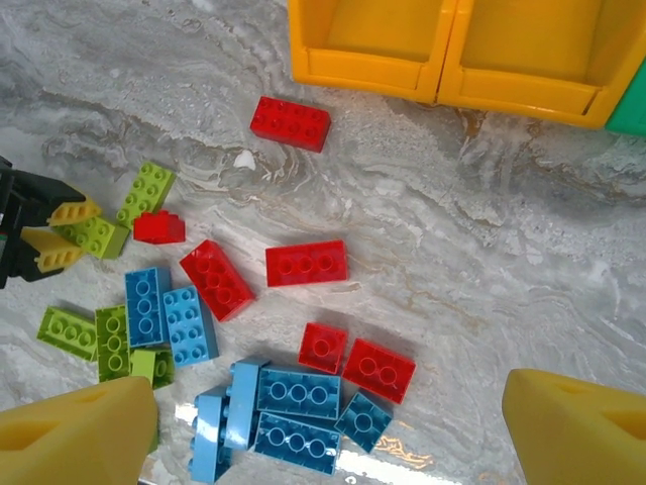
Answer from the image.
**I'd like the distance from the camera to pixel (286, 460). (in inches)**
approximately 11.5 in

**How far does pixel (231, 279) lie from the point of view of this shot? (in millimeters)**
approximately 331 mm

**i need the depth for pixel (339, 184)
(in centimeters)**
approximately 34.1 cm

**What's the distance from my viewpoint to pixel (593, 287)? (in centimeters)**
approximately 29.3 cm

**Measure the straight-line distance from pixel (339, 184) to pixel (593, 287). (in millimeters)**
approximately 212 mm

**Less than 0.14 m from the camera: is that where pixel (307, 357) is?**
nope

